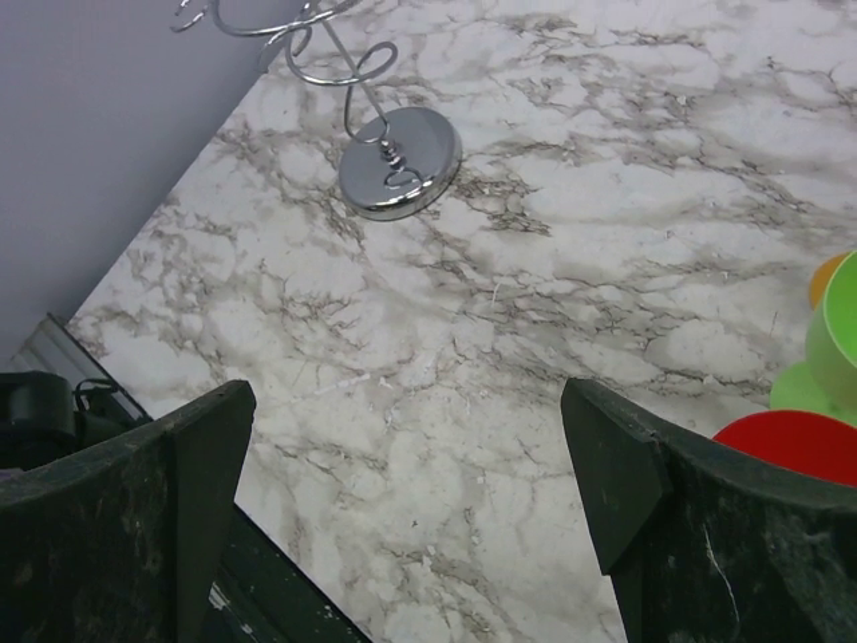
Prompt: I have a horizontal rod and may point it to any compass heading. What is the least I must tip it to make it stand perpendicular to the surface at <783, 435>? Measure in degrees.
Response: 84

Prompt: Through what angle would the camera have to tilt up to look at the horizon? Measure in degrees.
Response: 58

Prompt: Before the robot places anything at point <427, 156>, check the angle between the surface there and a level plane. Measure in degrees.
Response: 3

